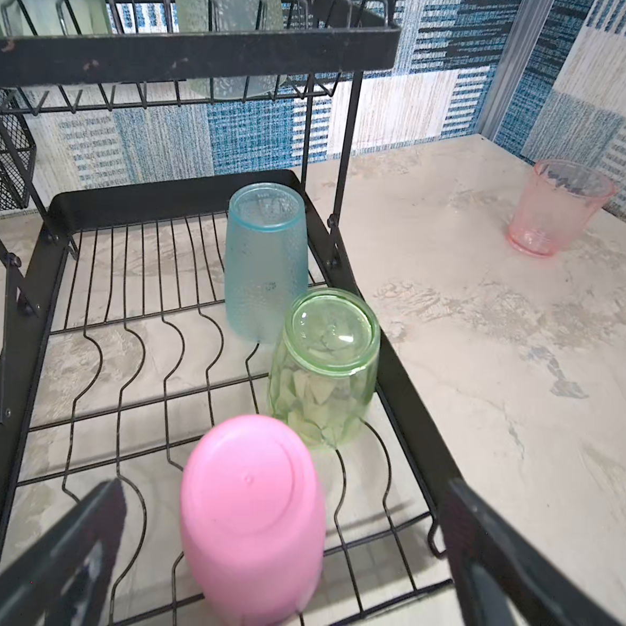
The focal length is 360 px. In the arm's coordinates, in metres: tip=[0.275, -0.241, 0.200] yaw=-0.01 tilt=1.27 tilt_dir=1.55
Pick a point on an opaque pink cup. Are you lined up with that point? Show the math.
Opaque pink cup: at (252, 501)
Spot straight below the gripper: (271, 562)
Gap right in the image ≈ -0.008 m
Gap up in the image ≈ 0.019 m
Image right, in the arm's axes = (cos(yaw), sin(yaw)) = (cos(-0.01), sin(-0.01)) = (1.000, -0.010)
Image up, in the arm's axes = (-sin(yaw), cos(yaw)) = (0.010, 1.000)
Move = gap right × image right + gap up × image up = -0.008 × (1.000, -0.010) + 0.019 × (0.010, 1.000) = (-0.008, 0.019) m
Target = tip + move = (0.275, -0.241) + (-0.008, 0.019) = (0.267, -0.222) m
Distance to move = √((-0.008)² + 0.019²) = 0.021 m
Lined up (within 0.02 m)? 0.021 ≥ 0.02, so no
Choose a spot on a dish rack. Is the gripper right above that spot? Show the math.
Dish rack: at (125, 368)
Spot straight below the gripper: (271, 562)
Gap right in the image ≈ -0.127 m
Gap up in the image ≈ 0.153 m
Image right, in the arm's axes = (cos(yaw), sin(yaw)) = (cos(-0.01), sin(-0.01)) = (1.000, -0.010)
Image up, in the arm's axes = (-sin(yaw), cos(yaw)) = (0.010, 1.000)
Move = gap right × image right + gap up × image up = -0.127 × (1.000, -0.010) + 0.153 × (0.010, 1.000) = (-0.125, 0.154) m
Target = tip + move = (0.275, -0.241) + (-0.125, 0.154) = (0.150, -0.087) m
Distance to move = √((-0.125)² + 0.154²) = 0.198 m
Lined up (within 0.02 m)? 0.198 ≥ 0.02, so no
